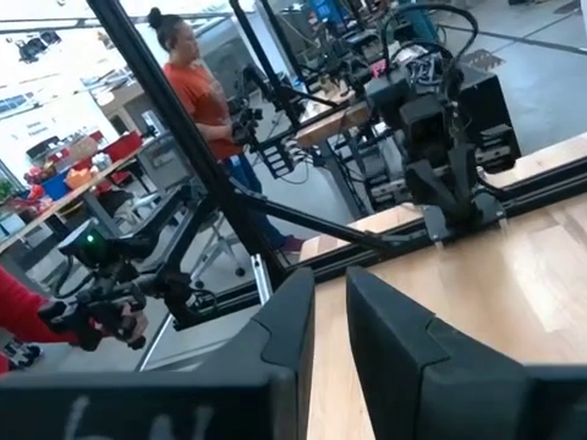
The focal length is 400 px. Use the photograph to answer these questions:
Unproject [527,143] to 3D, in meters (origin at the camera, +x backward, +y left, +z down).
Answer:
(-2.770, -1.654, -0.539)

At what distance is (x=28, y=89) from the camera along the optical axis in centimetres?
408.6

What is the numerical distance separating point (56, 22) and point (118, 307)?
4877mm

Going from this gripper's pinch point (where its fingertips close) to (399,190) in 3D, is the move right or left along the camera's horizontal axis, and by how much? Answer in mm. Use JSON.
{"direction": "right", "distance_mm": 126}

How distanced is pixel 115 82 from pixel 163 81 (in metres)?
4.832

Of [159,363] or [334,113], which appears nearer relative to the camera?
[334,113]

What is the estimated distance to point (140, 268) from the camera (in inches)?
30.95

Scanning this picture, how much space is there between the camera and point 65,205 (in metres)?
3.536

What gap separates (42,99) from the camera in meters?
4.179

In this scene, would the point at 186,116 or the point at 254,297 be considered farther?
the point at 254,297

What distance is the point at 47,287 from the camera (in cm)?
333.2

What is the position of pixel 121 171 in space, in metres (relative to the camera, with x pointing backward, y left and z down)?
(-4.029, 1.738, -0.489)

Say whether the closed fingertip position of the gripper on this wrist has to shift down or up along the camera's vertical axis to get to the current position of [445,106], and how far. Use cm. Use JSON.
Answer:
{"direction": "up", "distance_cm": 15.4}

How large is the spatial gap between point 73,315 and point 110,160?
146.19 inches

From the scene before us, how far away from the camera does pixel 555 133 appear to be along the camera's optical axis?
272.2 centimetres

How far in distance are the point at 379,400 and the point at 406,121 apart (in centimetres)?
43.5

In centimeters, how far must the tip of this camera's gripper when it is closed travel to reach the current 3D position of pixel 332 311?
59.0

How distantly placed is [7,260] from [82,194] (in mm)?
831

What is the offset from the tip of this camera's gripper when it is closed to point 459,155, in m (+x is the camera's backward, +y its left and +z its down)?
(-0.355, -0.183, -0.094)

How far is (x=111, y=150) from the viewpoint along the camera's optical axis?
13.326ft

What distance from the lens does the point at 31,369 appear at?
127.64 inches

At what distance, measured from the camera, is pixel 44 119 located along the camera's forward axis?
4158 mm

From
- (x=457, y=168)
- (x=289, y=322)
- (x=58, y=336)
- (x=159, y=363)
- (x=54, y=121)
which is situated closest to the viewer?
(x=289, y=322)

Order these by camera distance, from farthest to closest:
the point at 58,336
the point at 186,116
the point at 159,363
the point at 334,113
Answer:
the point at 159,363, the point at 334,113, the point at 58,336, the point at 186,116

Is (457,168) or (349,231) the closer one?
(457,168)

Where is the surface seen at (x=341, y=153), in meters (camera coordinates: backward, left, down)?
(-2.119, -0.258, -0.355)

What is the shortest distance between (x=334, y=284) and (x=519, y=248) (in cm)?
31.4
